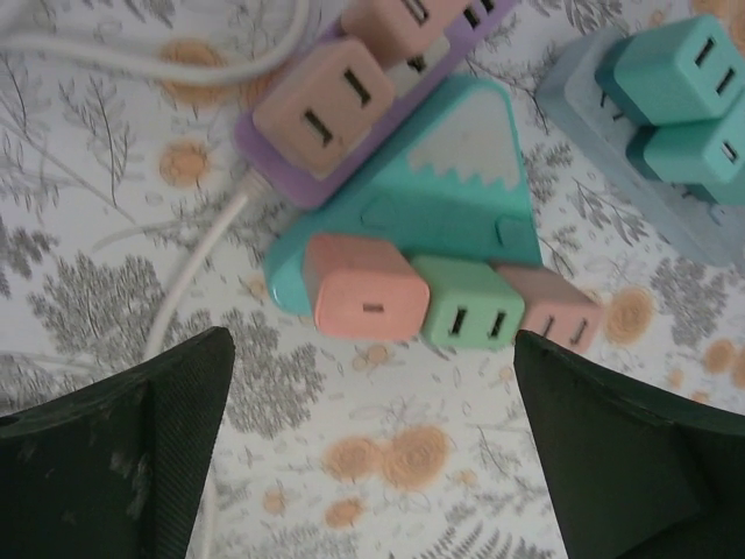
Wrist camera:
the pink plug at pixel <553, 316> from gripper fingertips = 85 mm
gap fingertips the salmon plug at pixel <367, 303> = 20 mm
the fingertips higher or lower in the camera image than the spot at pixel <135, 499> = Higher
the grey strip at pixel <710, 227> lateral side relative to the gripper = Right
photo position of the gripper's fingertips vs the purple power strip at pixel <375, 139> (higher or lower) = Lower
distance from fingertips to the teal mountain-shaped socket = 85 mm
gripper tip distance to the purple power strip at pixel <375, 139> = 94 mm
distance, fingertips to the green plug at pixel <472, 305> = 47 mm
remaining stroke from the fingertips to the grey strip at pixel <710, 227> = 122 mm
